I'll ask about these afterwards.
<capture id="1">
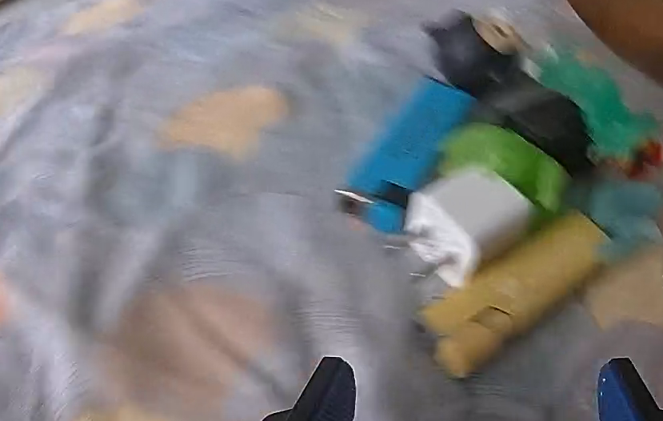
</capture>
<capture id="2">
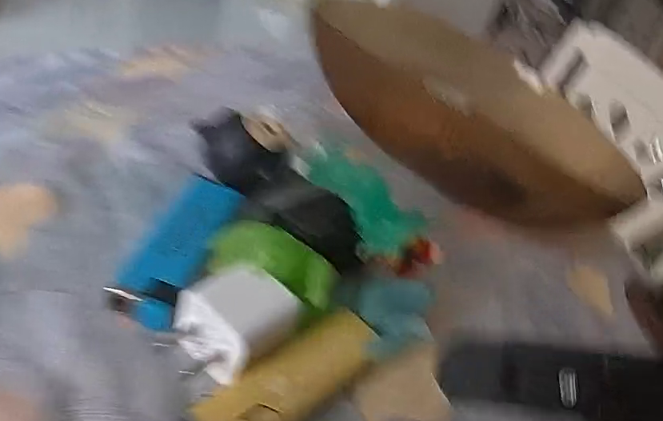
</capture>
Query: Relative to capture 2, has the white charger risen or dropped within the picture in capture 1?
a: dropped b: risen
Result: b
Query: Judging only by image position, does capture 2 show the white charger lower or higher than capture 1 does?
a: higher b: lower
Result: b
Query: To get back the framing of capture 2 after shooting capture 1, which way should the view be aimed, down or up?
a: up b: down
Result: a
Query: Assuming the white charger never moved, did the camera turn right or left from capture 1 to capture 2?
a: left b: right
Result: b
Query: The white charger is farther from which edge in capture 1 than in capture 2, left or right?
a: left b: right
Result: a
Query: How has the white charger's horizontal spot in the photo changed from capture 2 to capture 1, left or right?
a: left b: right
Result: b
